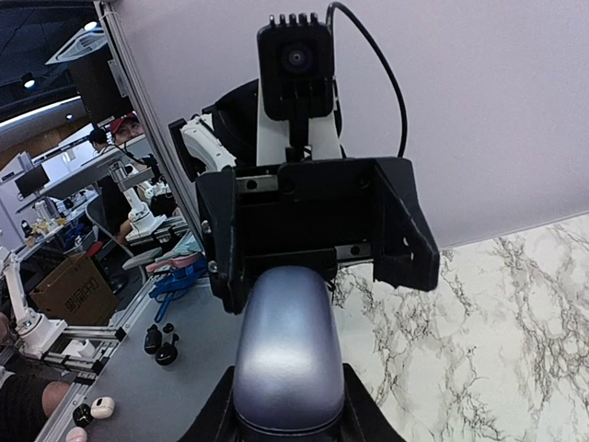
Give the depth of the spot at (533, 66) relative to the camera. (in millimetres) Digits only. 433
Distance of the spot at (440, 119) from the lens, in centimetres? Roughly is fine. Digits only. 53
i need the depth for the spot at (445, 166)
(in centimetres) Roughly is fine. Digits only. 57
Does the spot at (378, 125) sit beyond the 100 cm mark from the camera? No.
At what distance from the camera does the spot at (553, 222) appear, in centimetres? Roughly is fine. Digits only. 50
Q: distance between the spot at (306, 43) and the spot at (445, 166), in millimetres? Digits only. 530
